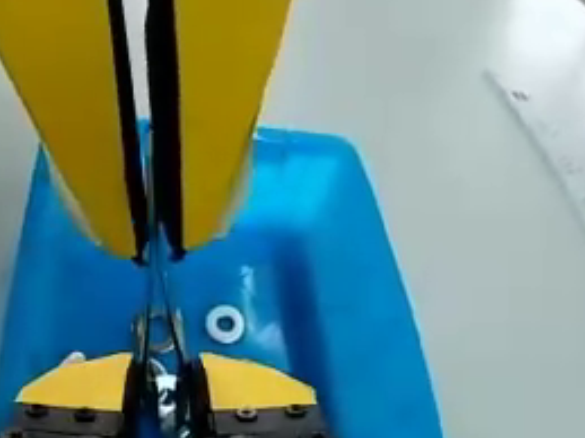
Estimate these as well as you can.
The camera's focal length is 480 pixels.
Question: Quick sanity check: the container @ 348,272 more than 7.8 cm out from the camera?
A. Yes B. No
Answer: A

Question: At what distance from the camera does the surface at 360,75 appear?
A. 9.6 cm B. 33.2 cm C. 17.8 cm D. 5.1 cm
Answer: B

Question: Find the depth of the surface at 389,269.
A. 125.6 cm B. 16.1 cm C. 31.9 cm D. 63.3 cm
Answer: B

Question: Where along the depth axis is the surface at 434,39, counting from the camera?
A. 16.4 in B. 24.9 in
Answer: A

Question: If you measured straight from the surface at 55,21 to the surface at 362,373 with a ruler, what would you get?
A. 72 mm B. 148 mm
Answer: B

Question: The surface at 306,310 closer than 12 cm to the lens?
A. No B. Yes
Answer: A

